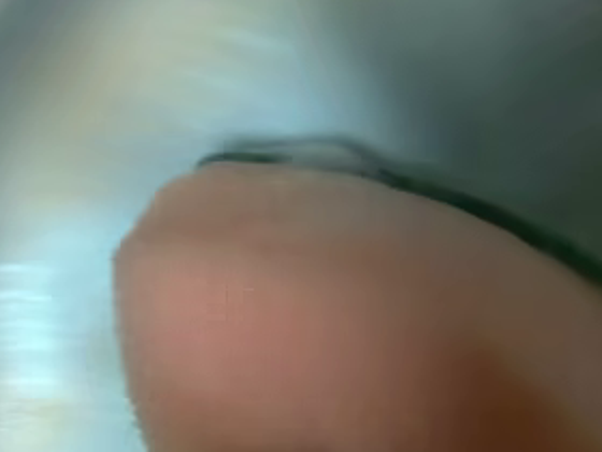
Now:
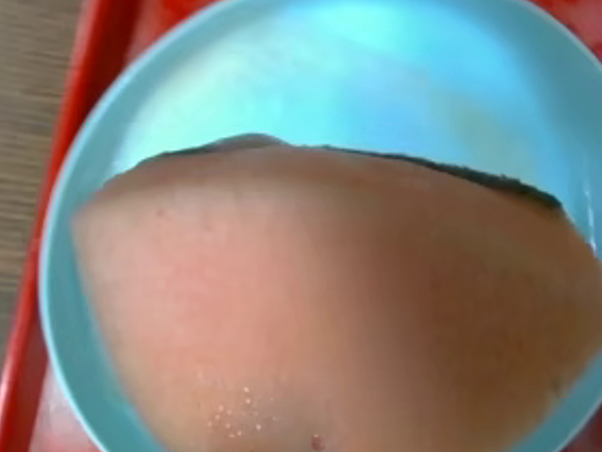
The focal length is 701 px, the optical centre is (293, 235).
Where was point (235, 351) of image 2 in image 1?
moved
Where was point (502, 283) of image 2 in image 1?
moved
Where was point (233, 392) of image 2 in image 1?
moved
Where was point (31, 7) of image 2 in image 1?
out of view
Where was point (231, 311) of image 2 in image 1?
moved
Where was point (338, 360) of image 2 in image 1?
moved
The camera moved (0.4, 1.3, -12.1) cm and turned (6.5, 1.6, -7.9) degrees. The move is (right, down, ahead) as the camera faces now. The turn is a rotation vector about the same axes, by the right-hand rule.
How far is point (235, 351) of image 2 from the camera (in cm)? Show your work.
Same point in image 1: it moved, so can't triangulate
Estimated depth ≈ 8.3 cm
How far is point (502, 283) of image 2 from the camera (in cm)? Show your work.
Same point in image 1: it moved, so can't triangulate
Estimated depth ≈ 9.0 cm
